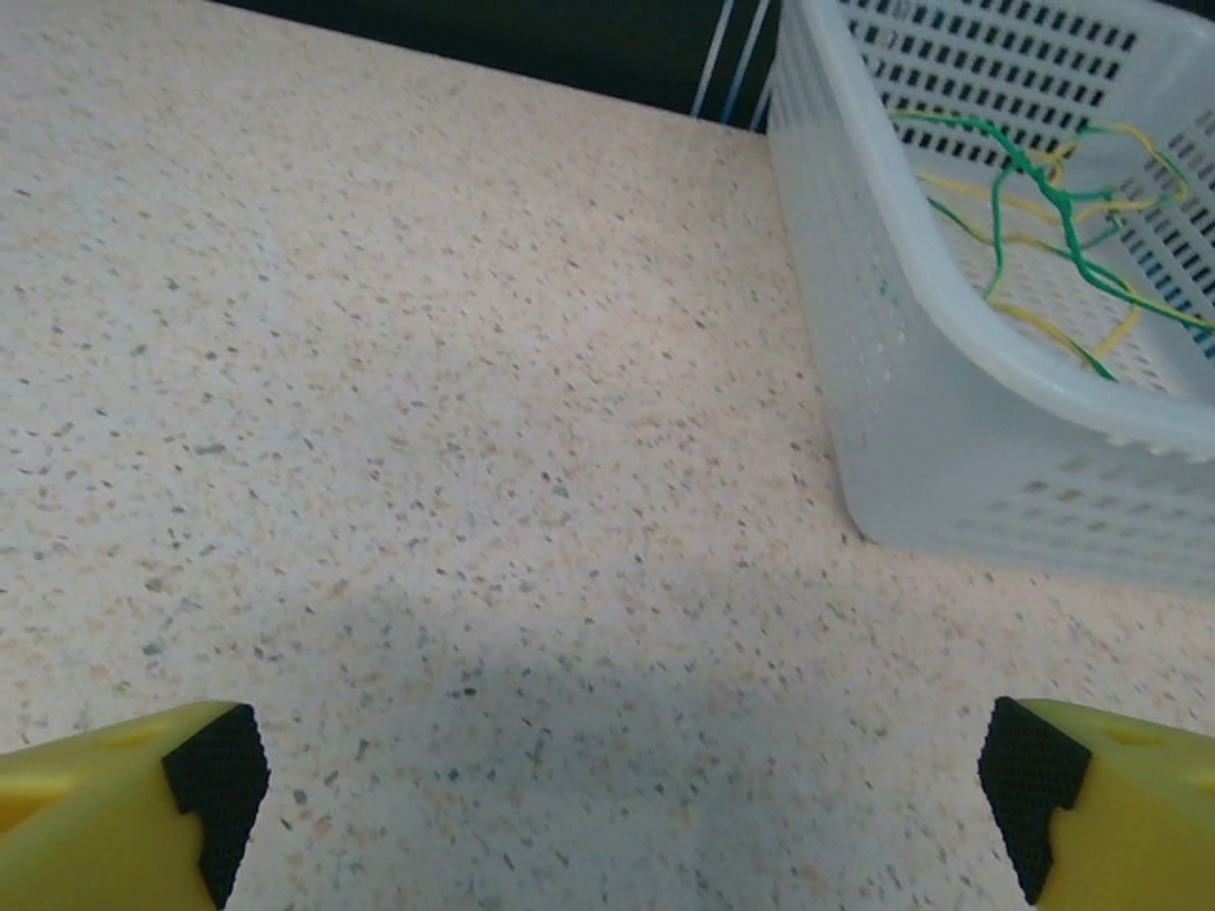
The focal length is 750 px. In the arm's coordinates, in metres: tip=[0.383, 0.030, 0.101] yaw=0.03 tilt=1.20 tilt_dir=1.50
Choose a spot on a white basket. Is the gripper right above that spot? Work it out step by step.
White basket: pixel (984, 446)
Where the gripper would land: (522, 897)
Error right in the image ~ 0.091 m
Error up in the image ~ 0.081 m
Image right, in the arm's axes = (cos(yaw), sin(yaw)) = (cos(0.03), sin(0.03)) = (1.000, 0.030)
Image up, in the arm's axes = (-sin(yaw), cos(yaw)) = (-0.030, 1.000)
Move = error right * image right + error up * image up = 0.091 * (1.000, 0.030) + 0.081 * (-0.030, 1.000) = (0.089, 0.084) m
Target = tip + move = (0.383, 0.030) + (0.089, 0.084) = (0.472, 0.114) m
Length of the move = sqrt(0.089**2 + 0.084**2) = 0.122 m
Lined up (within 0.02 m)? 0.122 >= 0.02, so no
